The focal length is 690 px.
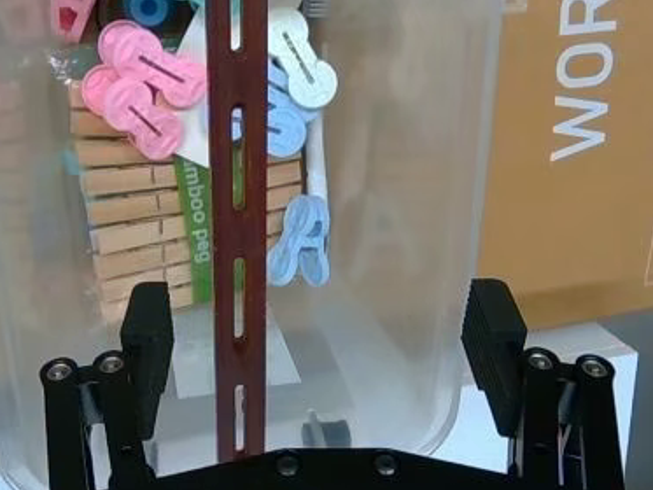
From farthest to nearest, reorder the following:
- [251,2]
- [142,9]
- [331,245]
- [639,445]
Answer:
[639,445], [331,245], [142,9], [251,2]

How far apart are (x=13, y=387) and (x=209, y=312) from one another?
15.1cm

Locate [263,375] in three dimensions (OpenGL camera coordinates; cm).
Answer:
(-2.4, -4.9, -25.9)

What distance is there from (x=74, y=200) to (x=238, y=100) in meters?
0.19

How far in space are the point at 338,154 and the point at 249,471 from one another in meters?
0.30

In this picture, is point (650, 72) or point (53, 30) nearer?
point (53, 30)

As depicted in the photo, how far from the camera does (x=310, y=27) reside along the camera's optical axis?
1.238 feet

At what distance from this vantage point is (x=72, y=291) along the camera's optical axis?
0.38 meters

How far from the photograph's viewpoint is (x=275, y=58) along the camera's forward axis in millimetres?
345

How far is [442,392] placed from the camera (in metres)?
0.31

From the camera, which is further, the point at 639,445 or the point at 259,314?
the point at 639,445

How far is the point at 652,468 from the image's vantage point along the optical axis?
4.445 ft

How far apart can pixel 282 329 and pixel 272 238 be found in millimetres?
59

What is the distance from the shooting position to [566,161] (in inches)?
17.95

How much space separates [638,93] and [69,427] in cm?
42.3

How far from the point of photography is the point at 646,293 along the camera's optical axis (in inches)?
20.29

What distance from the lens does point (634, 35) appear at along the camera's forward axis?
0.43 metres

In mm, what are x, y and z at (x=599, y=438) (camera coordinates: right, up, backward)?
(55, -39, -144)

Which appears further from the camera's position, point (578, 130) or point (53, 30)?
point (578, 130)

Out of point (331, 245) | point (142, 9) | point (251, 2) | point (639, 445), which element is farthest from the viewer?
point (639, 445)

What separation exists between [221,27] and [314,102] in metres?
0.14

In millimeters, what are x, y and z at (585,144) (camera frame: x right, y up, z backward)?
(166, 65, -455)

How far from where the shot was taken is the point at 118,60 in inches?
12.26
